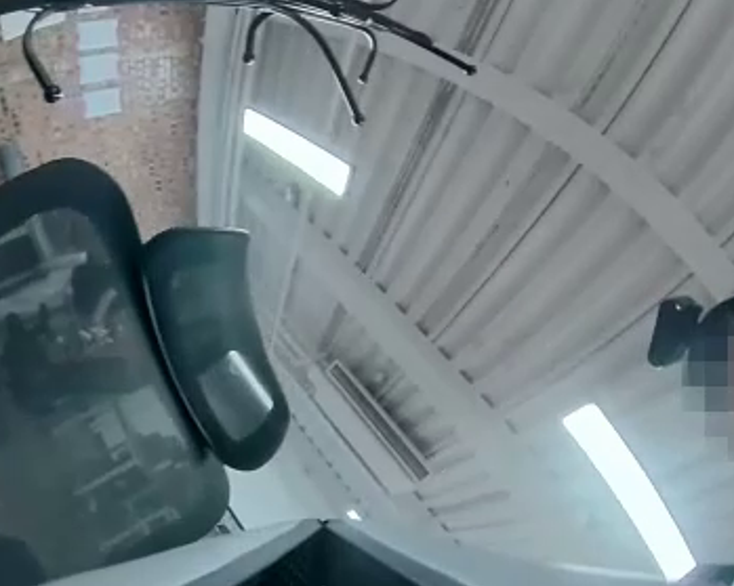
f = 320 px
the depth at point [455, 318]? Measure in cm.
Roughly 220.6 centimetres from the viewpoint.
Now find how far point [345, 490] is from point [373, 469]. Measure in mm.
approx 941 millimetres
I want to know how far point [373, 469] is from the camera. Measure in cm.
I'd estimate 279.2 centimetres.
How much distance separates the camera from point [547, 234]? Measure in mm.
Somewhere near 1675 millimetres.
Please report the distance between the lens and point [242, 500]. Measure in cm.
Close to 307.6 centimetres.
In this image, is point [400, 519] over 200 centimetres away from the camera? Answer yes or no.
Yes.
